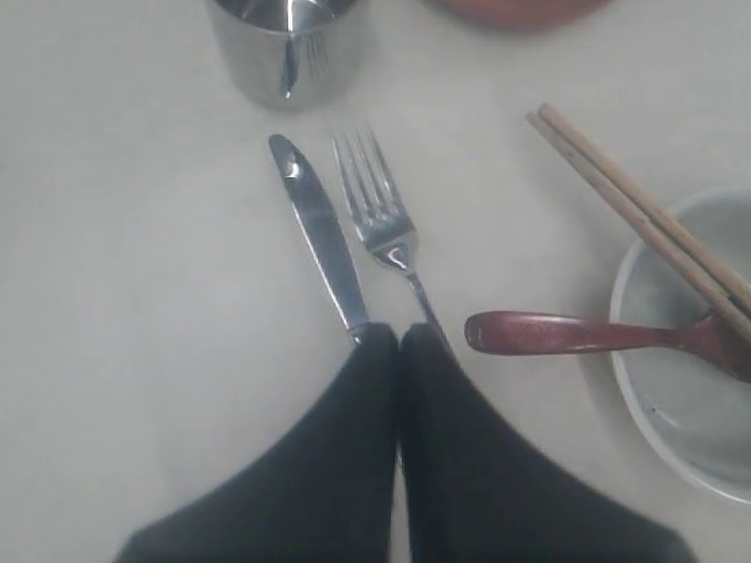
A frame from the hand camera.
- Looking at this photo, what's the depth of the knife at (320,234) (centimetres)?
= 31.6
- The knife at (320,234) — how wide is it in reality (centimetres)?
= 1.7
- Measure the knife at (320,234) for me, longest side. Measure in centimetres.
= 10.1
